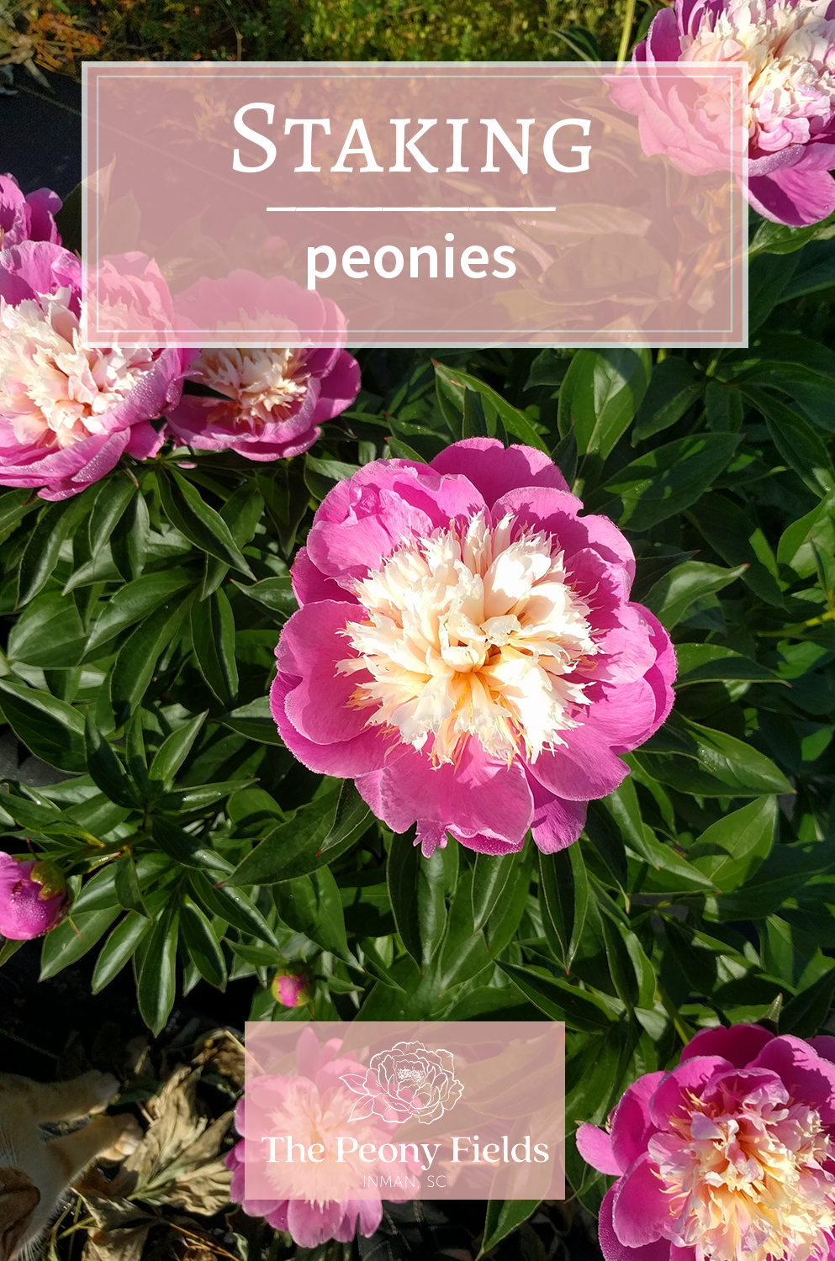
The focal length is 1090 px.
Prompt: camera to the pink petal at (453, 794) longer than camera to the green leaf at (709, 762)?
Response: no

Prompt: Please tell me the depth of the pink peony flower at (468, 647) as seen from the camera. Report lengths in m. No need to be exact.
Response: 0.38 metres

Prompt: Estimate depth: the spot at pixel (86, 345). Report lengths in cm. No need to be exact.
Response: 45 centimetres

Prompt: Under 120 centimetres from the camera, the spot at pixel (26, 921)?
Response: yes

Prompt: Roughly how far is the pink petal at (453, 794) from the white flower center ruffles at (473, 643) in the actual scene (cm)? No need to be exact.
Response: 6 centimetres

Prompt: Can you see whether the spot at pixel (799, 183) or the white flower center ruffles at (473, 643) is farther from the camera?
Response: the spot at pixel (799, 183)

